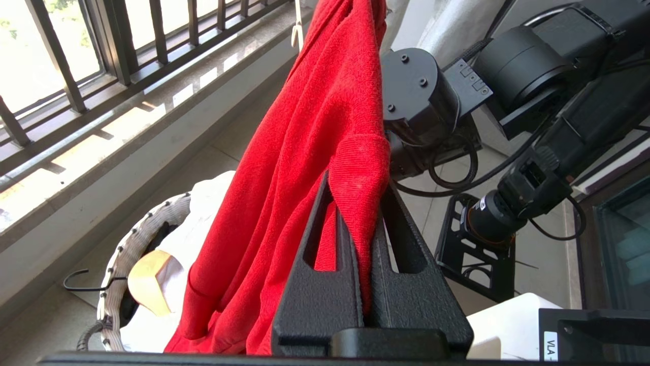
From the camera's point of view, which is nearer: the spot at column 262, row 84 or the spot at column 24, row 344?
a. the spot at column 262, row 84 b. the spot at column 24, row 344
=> b.
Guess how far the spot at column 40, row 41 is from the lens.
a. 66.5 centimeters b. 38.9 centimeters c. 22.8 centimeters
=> a.
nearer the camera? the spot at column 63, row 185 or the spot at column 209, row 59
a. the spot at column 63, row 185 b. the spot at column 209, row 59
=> a.
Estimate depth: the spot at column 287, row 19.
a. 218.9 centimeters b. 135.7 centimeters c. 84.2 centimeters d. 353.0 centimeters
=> b.
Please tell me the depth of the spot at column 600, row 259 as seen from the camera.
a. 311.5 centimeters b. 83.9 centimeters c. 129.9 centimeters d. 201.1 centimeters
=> c.
